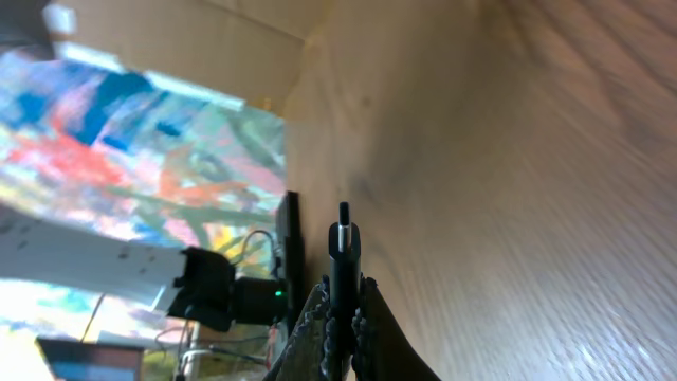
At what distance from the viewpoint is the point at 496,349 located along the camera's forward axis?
19.4cm

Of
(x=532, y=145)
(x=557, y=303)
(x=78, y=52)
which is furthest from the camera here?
(x=78, y=52)

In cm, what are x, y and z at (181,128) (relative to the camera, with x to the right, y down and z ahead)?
(-42.0, -16.4, 93.5)

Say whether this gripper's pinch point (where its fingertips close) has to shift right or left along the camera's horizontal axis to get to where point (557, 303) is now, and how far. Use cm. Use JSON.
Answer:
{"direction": "right", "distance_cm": 11.1}

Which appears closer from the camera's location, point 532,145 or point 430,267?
point 532,145

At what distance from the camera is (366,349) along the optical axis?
0.216ft

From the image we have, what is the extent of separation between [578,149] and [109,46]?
89.5 centimetres

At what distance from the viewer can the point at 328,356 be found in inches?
2.60

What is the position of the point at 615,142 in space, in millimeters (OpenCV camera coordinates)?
(133, -22, 161)

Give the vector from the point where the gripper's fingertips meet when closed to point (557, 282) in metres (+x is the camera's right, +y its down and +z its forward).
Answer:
(0.112, 0.012, 0.076)

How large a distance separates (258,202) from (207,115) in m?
0.362

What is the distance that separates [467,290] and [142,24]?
814 millimetres

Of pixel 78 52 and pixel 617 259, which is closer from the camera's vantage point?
pixel 617 259

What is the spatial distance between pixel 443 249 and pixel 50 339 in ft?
6.318

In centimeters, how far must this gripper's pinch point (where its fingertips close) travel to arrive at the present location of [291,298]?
39.2

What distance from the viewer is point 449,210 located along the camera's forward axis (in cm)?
25.5

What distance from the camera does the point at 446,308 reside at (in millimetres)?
235

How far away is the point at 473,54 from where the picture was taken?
26.7 cm

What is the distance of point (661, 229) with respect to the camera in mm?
138

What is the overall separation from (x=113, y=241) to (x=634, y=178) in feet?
1.491

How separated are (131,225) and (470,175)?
1.243 metres

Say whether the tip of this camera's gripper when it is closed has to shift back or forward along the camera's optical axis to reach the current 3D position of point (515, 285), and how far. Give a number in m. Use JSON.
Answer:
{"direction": "forward", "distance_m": 0.097}

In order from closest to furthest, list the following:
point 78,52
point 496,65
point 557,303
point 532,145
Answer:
point 557,303
point 532,145
point 496,65
point 78,52

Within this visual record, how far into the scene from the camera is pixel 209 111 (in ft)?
2.988

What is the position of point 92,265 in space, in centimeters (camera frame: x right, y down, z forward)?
(-25.8, 8.1, 36.2)

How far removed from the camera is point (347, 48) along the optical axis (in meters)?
0.543

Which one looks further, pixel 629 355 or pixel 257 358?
pixel 257 358
